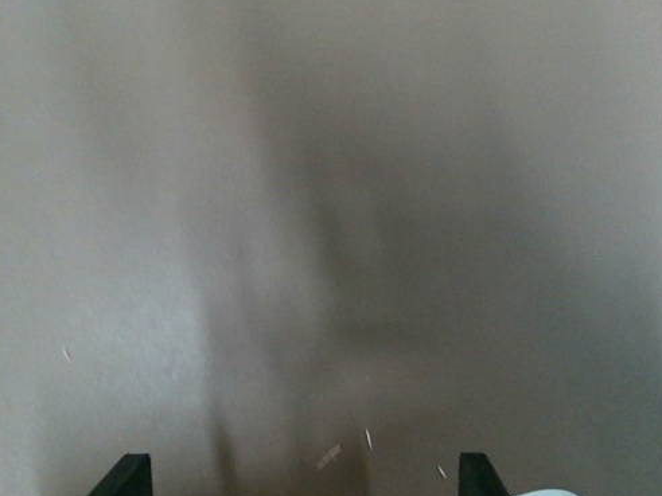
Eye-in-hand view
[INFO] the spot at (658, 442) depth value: 30.3 cm
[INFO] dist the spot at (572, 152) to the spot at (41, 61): 29.7 cm
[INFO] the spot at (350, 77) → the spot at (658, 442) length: 28.1 cm
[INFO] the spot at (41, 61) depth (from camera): 27.4 cm
